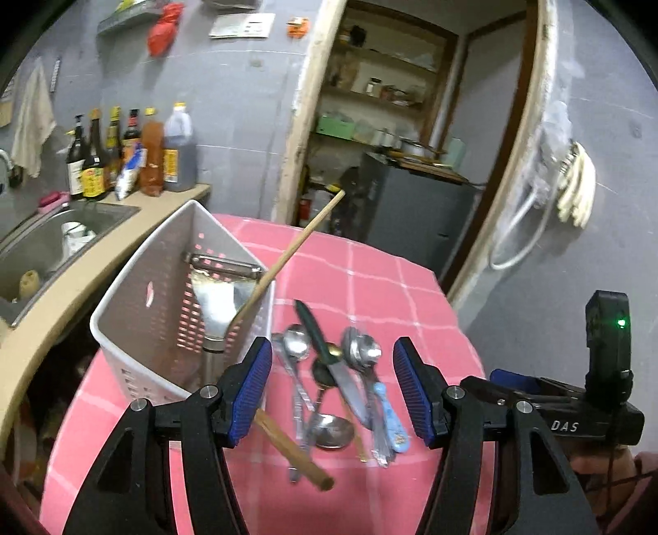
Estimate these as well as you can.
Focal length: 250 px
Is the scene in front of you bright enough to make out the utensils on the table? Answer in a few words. Yes, it's well lit
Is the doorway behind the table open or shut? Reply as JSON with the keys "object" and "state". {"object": "doorway", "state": "open"}
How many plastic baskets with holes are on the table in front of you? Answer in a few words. Just one
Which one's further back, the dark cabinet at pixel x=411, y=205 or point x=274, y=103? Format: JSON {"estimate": "dark cabinet at pixel x=411, y=205"}
